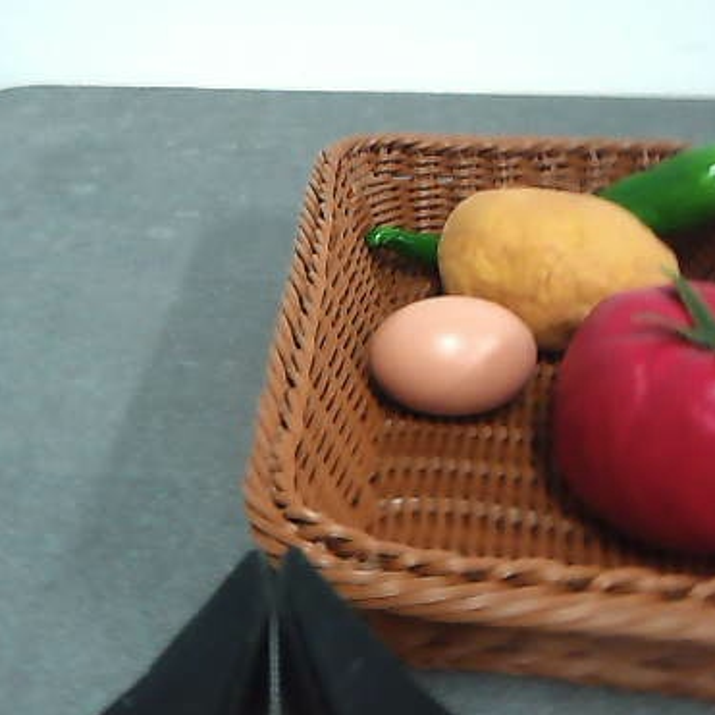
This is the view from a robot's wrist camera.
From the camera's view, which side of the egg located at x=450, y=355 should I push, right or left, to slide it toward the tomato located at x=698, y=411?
left
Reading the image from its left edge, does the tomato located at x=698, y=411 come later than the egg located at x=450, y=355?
yes
